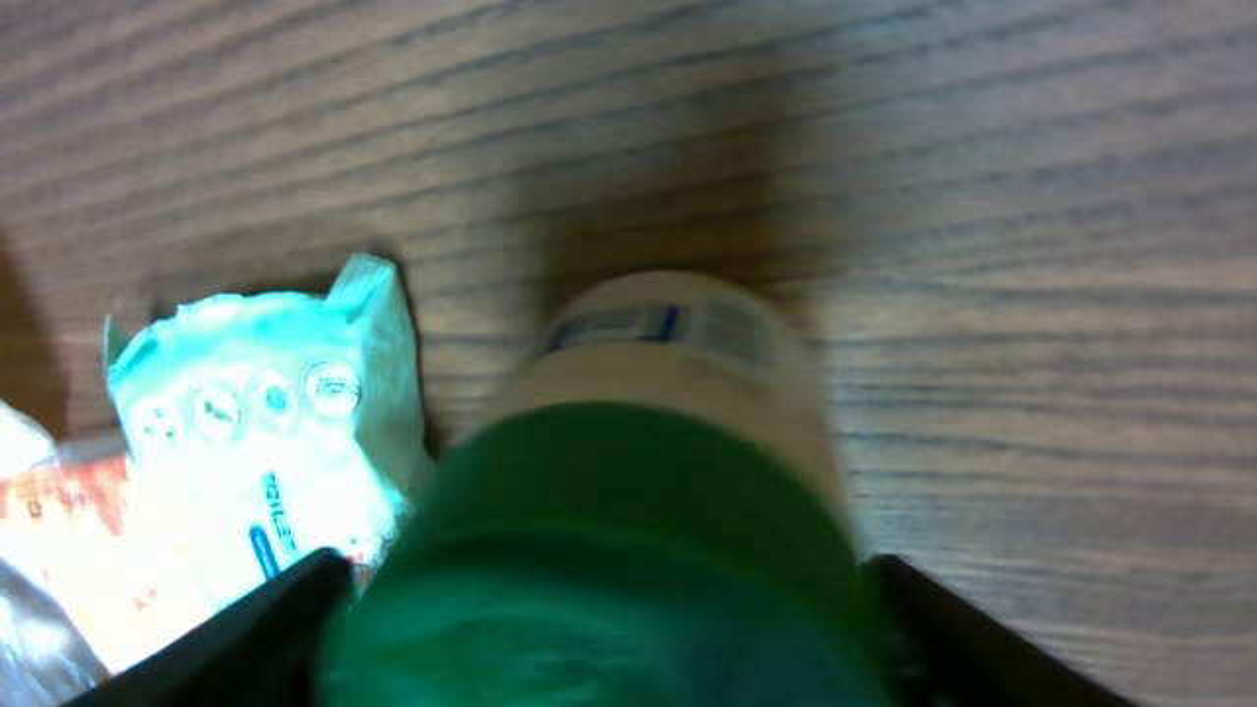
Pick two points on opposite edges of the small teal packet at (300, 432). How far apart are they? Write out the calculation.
True span ≈ 6.5 cm
Edges: (145, 473), (418, 401)
Span in the image = sqrt((418 - 145)^2 + (473 - 401)^2) = 282 px
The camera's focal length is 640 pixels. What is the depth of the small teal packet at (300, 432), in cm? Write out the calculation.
Depth = focal length * true span / span in the image = 640 * 6.5 / 282 = 14.8 cm
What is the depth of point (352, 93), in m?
0.13
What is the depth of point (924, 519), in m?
0.15
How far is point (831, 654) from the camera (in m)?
0.06
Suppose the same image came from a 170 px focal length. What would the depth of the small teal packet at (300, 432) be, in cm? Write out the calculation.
Depth = focal length * true span / span in the image = 170 * 6.5 / 282 = 3.9 cm
